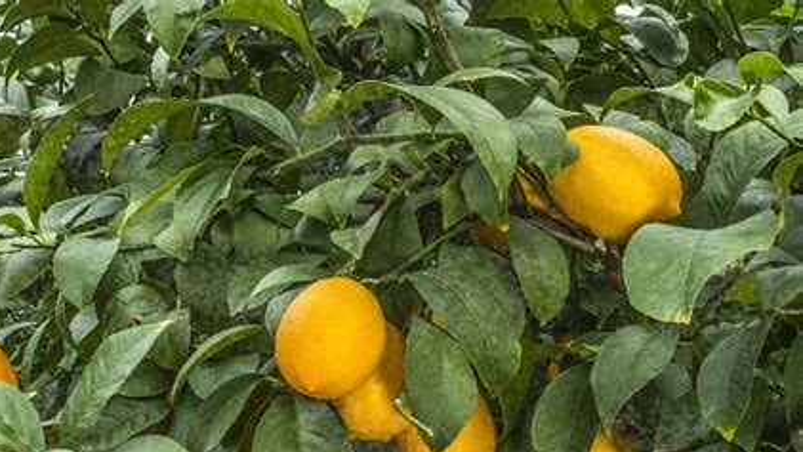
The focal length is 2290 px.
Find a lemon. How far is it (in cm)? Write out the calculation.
Position in the image: (617, 184)
Edges: (559, 172), (681, 197)
Span in the image = √((681 − 559)² + (197 − 172)²) = 125 px
Physical span ≈ 8.5 cm
Distance = focal length × physical span / span in the image = 2290 × 8.5 / 125 = 155.7 cm
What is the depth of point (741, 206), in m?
1.56
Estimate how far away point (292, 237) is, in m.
1.67
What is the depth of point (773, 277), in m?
1.52
